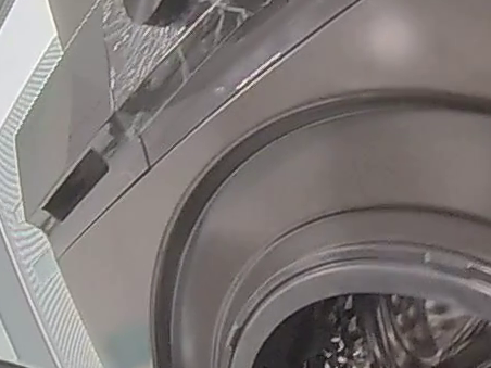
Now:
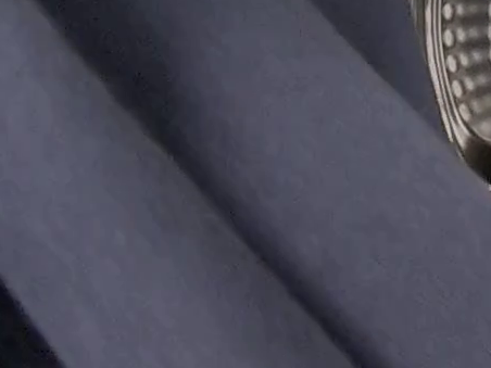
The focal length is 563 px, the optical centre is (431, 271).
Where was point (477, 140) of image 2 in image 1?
[405, 359]
